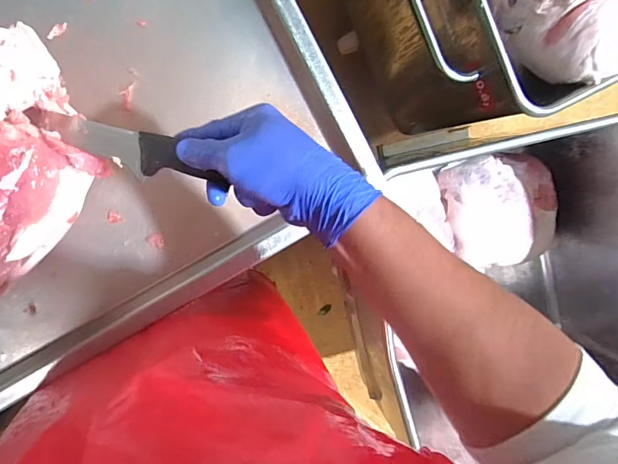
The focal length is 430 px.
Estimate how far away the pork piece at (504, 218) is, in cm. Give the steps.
Edge pixels: (442, 200), (557, 200)
True size ≈ 31.8 cm
Apparent size = 557 - 442 = 115 px
Depth = focal length * true size / apparent size = 430 * 31.8 / 115 = 118.9 cm
